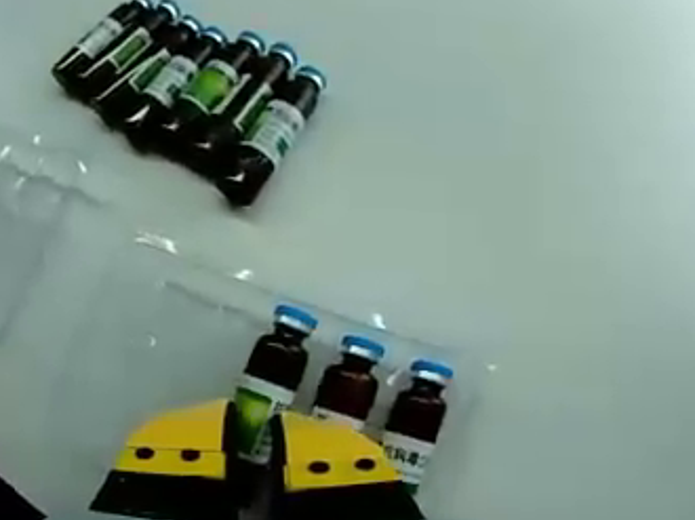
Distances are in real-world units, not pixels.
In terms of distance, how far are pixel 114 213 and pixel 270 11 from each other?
0.141m

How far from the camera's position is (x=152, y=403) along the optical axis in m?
0.149

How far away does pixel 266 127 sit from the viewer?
0.558 ft

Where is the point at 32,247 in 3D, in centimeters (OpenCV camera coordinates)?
(-13.8, -0.1, 16.2)

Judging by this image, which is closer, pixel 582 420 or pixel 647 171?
pixel 582 420

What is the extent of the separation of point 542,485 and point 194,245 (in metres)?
0.173

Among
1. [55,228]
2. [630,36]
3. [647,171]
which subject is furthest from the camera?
[630,36]

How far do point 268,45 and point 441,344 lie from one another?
6.55 inches

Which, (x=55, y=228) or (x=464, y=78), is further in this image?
(x=464, y=78)

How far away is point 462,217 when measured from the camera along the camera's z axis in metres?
0.184

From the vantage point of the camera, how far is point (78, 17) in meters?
0.208

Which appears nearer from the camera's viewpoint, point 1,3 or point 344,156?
point 344,156

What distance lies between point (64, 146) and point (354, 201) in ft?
0.469

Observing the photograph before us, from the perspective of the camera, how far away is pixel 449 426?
0.514 ft

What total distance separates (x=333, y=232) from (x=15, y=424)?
0.515ft

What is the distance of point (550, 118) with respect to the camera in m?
0.207

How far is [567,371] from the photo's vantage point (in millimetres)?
166

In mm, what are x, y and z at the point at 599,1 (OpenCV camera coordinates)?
(198, -178, 251)

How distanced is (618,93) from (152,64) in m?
0.261

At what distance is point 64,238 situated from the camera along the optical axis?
0.165 m

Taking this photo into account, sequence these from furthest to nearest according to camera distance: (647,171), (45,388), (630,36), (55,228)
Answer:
(630,36) → (647,171) → (55,228) → (45,388)

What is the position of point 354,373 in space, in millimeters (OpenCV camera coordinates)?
(3, 36, 139)

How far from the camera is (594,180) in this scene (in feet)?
0.647
